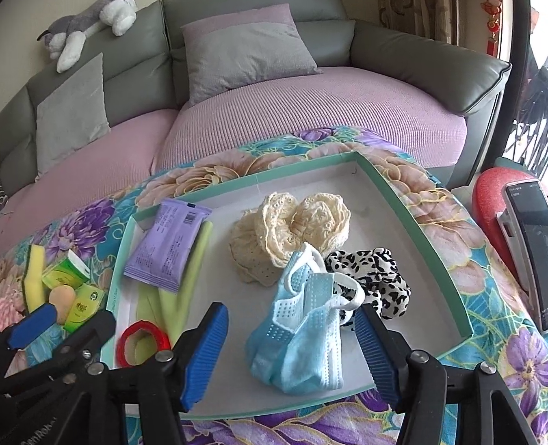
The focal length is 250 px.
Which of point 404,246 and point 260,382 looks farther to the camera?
point 404,246

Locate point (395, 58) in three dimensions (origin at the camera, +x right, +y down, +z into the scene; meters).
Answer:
(0.400, -0.577, 0.648)

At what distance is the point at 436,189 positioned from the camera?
0.841 ft

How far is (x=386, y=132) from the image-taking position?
469mm

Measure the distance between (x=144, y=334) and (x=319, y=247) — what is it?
0.17 meters

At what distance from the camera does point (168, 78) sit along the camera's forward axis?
0.80 metres

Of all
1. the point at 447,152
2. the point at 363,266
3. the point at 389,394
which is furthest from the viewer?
the point at 447,152

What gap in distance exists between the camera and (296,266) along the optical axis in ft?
0.51

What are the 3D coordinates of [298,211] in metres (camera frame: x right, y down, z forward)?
(0.020, -0.009, 0.204)

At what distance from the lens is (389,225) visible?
223 mm

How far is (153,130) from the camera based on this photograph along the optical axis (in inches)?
25.54

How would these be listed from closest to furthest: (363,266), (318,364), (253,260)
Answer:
1. (318,364)
2. (363,266)
3. (253,260)

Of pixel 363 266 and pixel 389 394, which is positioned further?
pixel 363 266

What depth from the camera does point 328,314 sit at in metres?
0.13

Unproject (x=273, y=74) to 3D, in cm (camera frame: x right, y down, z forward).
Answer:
(-0.9, -44.8, 66.1)

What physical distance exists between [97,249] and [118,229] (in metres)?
0.04

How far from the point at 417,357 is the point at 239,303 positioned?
16.0 centimetres

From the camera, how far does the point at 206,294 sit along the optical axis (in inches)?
8.45

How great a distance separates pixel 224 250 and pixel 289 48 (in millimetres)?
715

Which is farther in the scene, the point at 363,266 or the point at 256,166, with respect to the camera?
the point at 256,166

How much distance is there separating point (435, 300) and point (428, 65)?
746mm

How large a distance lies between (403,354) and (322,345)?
0.210 feet

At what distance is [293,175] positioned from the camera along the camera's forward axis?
281 millimetres
